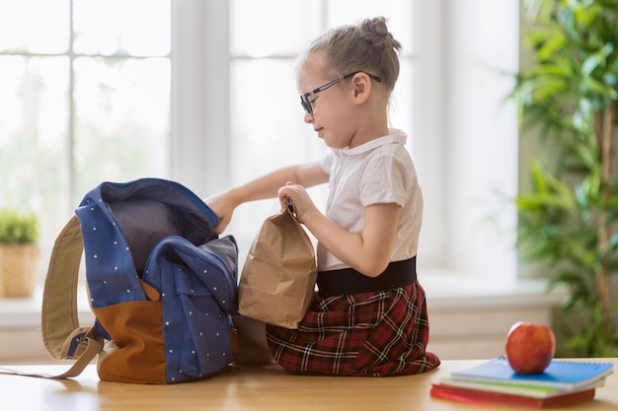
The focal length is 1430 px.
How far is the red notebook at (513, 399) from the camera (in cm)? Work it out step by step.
Endpoints: (430, 395), (593, 399)
True size ≈ 26.4 cm
Apparent size = sqrt((593 - 430)^2 + (399 - 395)^2) = 163 px
Distance from the camera = focal length * true size / apparent size = 1430 * 26.4 / 163 = 231.6 cm
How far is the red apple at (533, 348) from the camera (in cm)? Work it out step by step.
Endpoints: (530, 322), (530, 374)
True size ≈ 8.4 cm
Apparent size = 374 - 322 = 52 px
Distance from the camera = focal length * true size / apparent size = 1430 * 8.4 / 52 = 231.0 cm
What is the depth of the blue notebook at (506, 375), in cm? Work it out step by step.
Endpoints: (454, 372), (602, 378)
True size ≈ 24.3 cm
Apparent size = sqrt((602 - 454)^2 + (378 - 372)^2) = 148 px
Distance from the camera = focal length * true size / apparent size = 1430 * 24.3 / 148 = 234.8 cm
